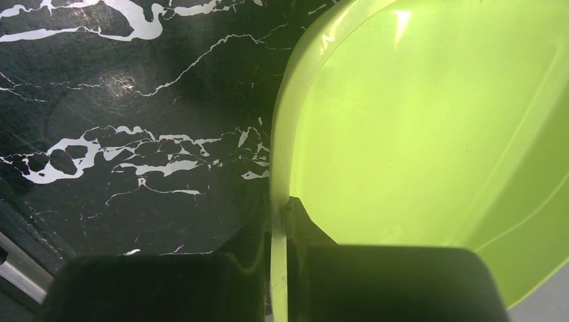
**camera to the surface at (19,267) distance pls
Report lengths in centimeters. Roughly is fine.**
around 20 centimeters

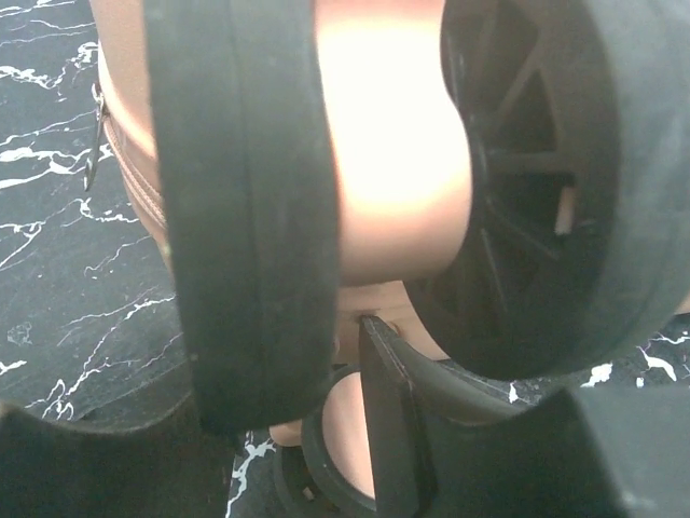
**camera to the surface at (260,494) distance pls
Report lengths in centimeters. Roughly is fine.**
around 19 centimeters

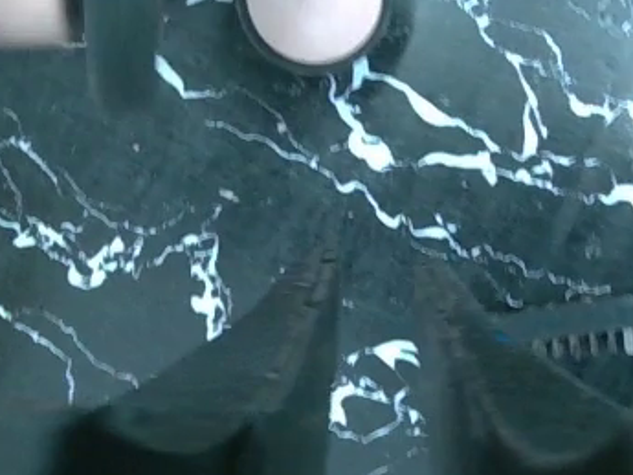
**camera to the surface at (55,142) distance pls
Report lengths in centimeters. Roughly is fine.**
around 35 centimeters

